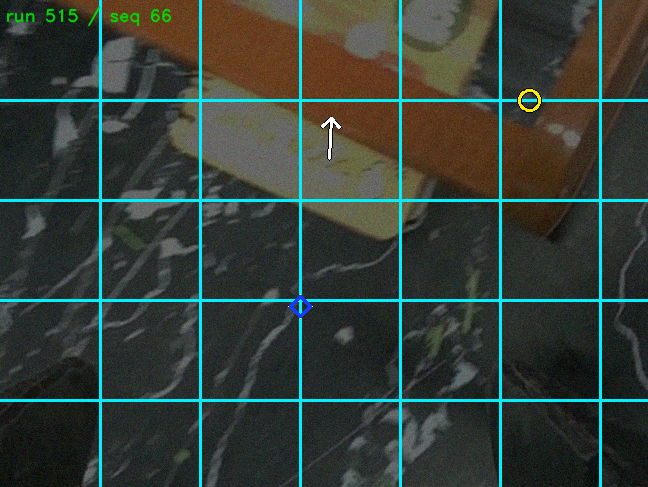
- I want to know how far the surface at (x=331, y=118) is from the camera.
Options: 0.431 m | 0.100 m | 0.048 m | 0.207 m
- 0.207 m
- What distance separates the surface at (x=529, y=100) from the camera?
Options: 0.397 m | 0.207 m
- 0.207 m
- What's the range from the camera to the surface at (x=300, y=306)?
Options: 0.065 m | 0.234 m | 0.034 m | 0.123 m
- 0.234 m
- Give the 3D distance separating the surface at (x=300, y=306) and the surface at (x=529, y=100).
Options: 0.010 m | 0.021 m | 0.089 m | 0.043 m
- 0.089 m
